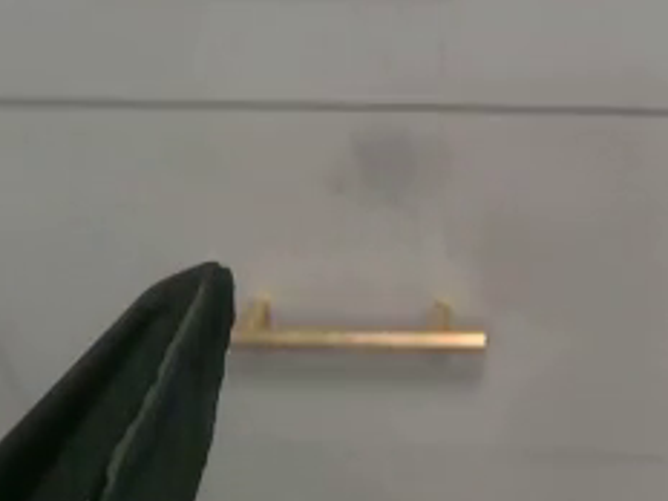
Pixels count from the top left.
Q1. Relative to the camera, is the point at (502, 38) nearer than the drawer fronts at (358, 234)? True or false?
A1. true

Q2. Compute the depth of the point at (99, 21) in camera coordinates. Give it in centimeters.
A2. 44.6

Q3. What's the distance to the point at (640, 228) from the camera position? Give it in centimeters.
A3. 47.3

